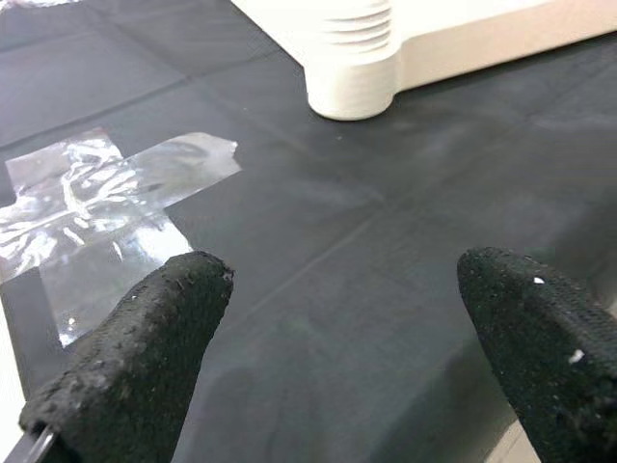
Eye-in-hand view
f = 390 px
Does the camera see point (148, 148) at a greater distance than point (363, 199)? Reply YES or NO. YES
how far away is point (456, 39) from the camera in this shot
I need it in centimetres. The depth is 26.3 cm.
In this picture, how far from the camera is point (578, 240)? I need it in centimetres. 17.8 cm.
